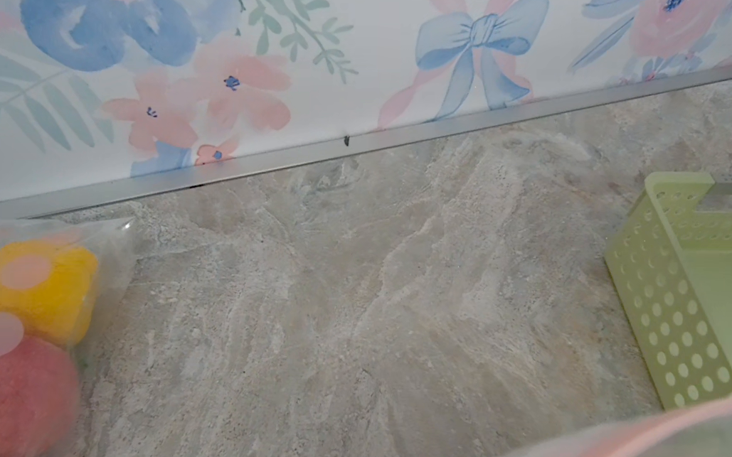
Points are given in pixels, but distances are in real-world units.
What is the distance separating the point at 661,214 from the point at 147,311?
0.37m

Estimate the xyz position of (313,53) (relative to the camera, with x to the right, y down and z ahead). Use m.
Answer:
(-0.043, -0.136, 0.412)

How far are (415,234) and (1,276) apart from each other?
279 mm

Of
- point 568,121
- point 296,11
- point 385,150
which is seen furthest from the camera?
point 568,121

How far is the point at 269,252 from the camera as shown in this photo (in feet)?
1.25

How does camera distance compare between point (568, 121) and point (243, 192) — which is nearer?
point (243, 192)

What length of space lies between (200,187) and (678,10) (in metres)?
0.55

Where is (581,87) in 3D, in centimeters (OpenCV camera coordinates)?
(26.2, -15.9, 57.3)

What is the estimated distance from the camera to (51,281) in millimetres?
285

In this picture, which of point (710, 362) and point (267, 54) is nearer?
point (710, 362)

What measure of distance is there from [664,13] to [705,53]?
13.6 centimetres

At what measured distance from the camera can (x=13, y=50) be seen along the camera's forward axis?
0.33 m

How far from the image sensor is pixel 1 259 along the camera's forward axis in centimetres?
28.9

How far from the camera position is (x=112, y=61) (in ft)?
1.18

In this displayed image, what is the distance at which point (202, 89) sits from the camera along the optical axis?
0.40 m

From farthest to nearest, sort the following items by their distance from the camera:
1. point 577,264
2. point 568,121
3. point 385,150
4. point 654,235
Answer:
point 568,121
point 385,150
point 577,264
point 654,235

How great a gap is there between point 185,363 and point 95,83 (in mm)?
204

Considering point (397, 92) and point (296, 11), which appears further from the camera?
point (397, 92)

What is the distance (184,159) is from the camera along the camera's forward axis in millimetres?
439

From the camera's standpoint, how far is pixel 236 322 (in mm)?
345

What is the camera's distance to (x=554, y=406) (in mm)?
332

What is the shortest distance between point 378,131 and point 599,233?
229 mm

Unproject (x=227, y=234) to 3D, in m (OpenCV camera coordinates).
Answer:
(-0.109, 0.006, 0.387)
